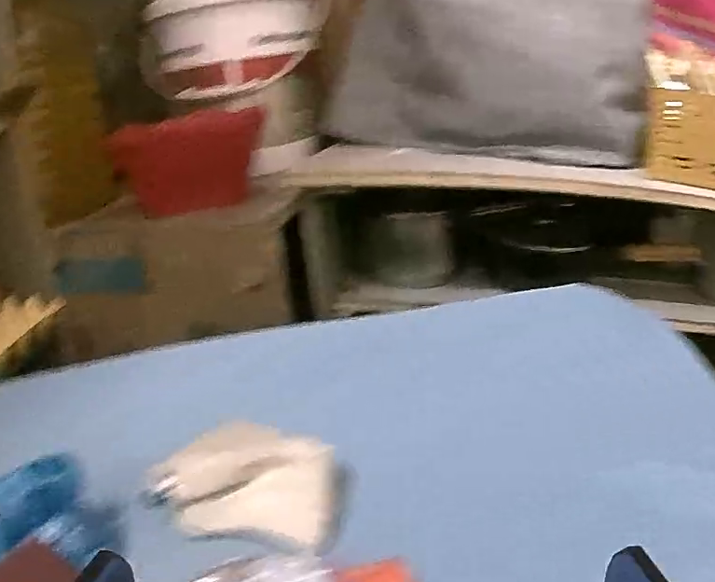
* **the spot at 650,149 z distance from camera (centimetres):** 68
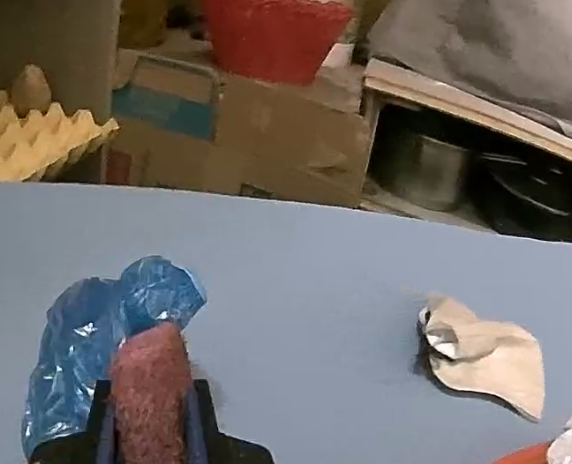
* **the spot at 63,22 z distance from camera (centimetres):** 66
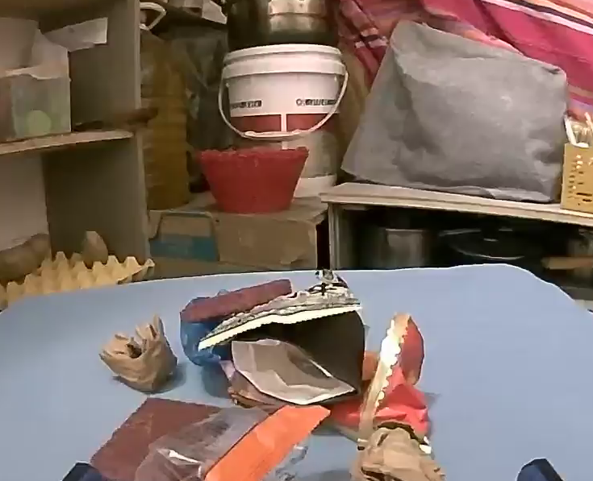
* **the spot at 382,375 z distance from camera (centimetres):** 29
